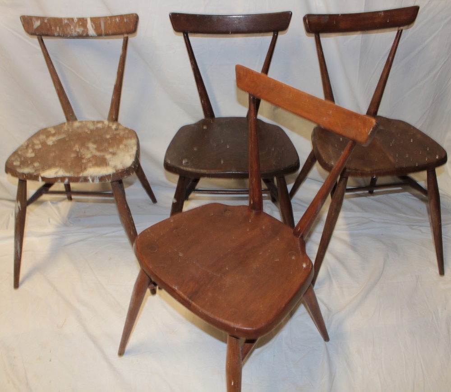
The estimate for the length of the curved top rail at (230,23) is 0.3 metres.
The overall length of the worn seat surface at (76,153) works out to 0.4 metres.
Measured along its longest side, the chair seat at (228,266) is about 0.4 metres.
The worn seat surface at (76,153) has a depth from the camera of 1.7 metres.
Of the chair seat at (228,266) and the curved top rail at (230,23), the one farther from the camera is the curved top rail.
